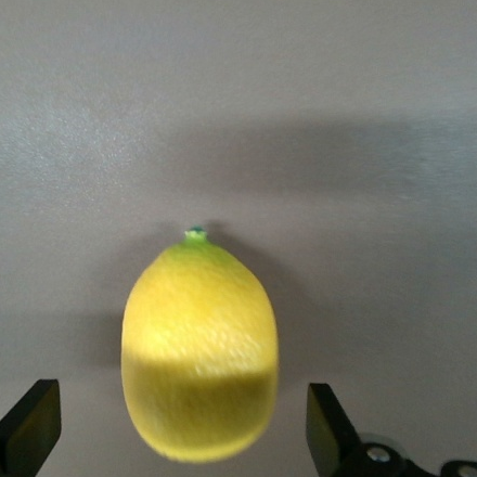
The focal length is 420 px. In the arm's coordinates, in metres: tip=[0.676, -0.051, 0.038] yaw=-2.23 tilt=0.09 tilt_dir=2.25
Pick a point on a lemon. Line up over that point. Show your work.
Lemon: pixel (198, 361)
Spot straight below the gripper: (184, 403)
Error right in the picture ≈ 0.007 m
Error up in the picture ≈ 0.024 m
Picture right, in the arm's axes = (cos(yaw), sin(yaw)) = (cos(-2.23), sin(-2.23)) = (-0.612, -0.790)
Picture up, in the arm's axes = (-sin(yaw), cos(yaw)) = (0.790, -0.612)
Move = error right × picture right + error up × picture up = 0.007 × (-0.612, -0.790) + 0.024 × (0.790, -0.612) = (0.015, -0.020) m
New position = tip + move = (0.676, -0.051) + (0.015, -0.020) = (0.691, -0.071) m
Length of the move = √(0.015² + (-0.020)²) = 0.025 m
Already lined up (within 0.02 m)? 0.025 ≥ 0.02, so no
